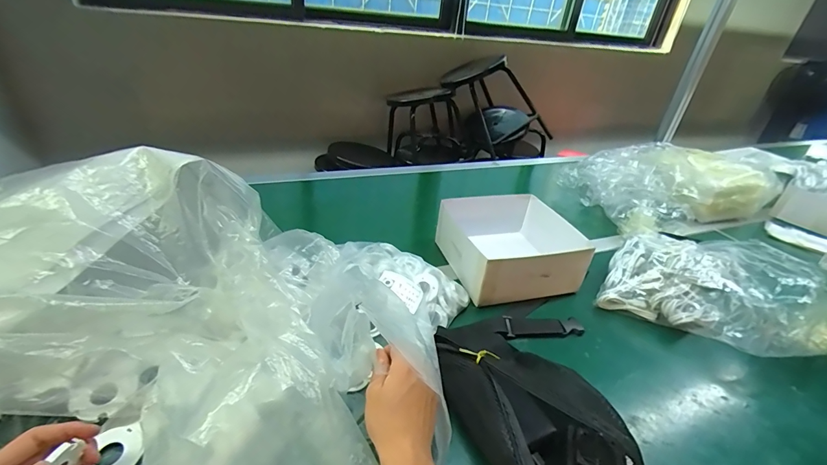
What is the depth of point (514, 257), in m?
0.645
